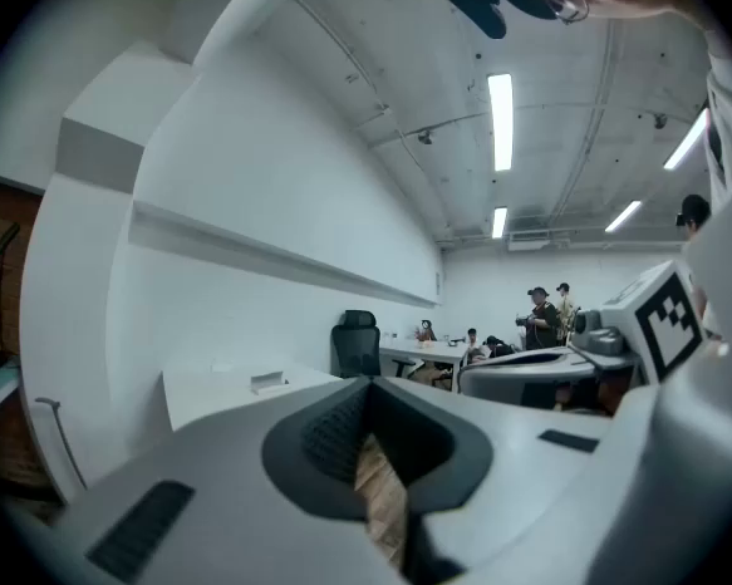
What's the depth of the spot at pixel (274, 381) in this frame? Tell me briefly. Approximately 0.80 meters.
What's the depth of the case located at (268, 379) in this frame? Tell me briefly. Approximately 0.77 meters.
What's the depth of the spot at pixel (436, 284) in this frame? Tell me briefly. Approximately 4.41 meters.
